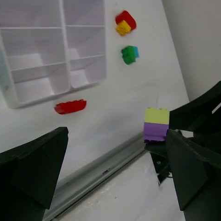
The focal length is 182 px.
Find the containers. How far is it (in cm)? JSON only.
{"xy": [44, 50], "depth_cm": 34.8}
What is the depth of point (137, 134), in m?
0.54
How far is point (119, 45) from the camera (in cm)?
53.9
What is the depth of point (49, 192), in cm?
11.5
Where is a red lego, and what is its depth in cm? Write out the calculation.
Pixel: (70, 106)
Endpoints: (54, 109), (86, 104)
Size in the image = √((86 - 54)² + (109 - 104)²) = 32 px
Physical size ≈ 6.6 cm
Depth = focal length × physical size / size in the image = 182 × 6.6 / 32 = 37.5 cm
